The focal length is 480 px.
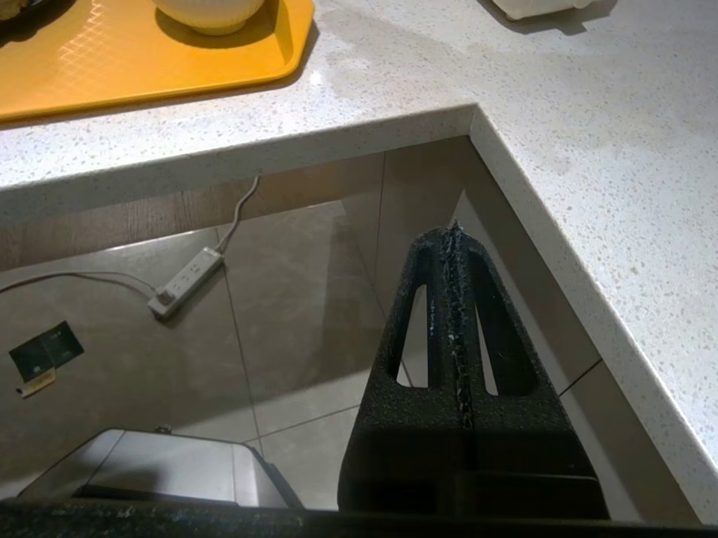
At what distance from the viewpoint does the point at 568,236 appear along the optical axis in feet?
1.082

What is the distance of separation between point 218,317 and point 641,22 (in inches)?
41.56

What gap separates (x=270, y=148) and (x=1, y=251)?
123.9 centimetres

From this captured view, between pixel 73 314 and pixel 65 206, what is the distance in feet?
3.209

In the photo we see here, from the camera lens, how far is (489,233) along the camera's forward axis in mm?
477

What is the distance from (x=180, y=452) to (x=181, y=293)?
1.623 ft

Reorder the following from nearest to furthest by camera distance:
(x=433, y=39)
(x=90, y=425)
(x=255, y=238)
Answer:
1. (x=433, y=39)
2. (x=90, y=425)
3. (x=255, y=238)

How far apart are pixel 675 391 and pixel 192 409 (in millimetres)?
1025

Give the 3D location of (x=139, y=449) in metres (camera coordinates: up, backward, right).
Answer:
(-0.301, -0.827, -0.364)

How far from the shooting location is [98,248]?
131.0 centimetres

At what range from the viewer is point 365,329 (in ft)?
4.015

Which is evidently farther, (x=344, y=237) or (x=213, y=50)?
(x=344, y=237)

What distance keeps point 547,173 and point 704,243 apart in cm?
12.5

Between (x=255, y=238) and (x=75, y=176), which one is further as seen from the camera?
(x=255, y=238)

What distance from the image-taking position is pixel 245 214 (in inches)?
54.77

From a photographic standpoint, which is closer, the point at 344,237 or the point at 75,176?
the point at 75,176

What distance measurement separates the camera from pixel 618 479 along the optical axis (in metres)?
0.385

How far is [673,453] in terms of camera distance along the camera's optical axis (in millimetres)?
284

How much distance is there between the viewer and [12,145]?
36.2 cm

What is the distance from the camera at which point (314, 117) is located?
0.385 metres

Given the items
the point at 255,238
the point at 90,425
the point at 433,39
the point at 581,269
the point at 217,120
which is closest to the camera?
the point at 581,269

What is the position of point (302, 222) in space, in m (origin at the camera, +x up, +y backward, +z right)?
(0.132, -1.389, -0.158)

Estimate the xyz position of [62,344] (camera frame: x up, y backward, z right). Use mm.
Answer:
(-176, -1165, -684)
